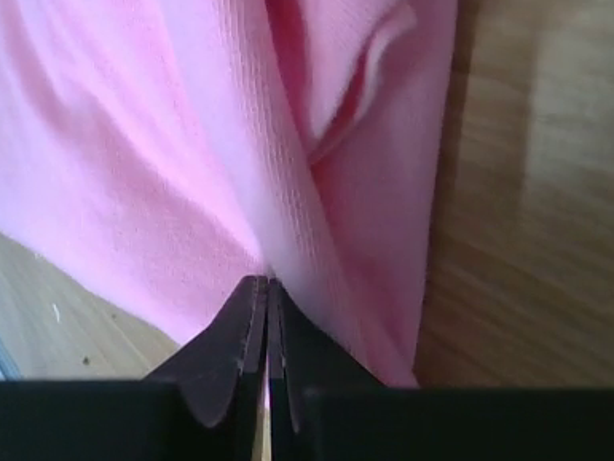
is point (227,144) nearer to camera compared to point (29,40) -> Yes
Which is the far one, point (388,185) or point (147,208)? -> Point (147,208)
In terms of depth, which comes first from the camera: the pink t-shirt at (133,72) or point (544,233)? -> Point (544,233)
